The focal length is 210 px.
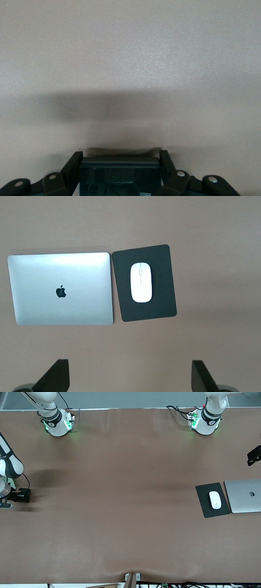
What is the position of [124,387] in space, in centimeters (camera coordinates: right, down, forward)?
(-2.0, 29.8, 67.0)

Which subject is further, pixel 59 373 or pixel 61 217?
pixel 61 217

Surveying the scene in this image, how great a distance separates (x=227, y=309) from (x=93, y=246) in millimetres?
427

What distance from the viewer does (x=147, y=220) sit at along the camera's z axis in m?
0.570

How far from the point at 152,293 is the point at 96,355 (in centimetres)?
26.2

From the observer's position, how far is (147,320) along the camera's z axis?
24.43 inches

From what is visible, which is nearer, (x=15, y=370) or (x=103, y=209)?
(x=103, y=209)

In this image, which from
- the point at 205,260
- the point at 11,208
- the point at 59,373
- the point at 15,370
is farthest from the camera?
the point at 15,370

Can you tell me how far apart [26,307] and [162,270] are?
42.6 cm

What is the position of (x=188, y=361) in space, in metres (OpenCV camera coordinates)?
(0.179, 0.209, 0.630)

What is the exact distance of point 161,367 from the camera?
643 millimetres

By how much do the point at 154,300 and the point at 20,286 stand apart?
1.323ft

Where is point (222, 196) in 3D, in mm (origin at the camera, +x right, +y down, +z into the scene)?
(246, -259, 536)

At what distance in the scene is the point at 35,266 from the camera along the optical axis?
0.622 m

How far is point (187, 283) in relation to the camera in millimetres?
588

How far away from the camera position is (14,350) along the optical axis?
2.261 feet

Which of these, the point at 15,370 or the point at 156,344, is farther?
the point at 15,370

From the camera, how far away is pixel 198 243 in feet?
1.852

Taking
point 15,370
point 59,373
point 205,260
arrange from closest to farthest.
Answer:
1. point 59,373
2. point 205,260
3. point 15,370

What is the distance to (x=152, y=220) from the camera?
568 mm

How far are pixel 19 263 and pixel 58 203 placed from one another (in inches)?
8.29

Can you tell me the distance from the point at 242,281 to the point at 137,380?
0.435 metres

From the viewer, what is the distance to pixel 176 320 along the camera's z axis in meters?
0.611
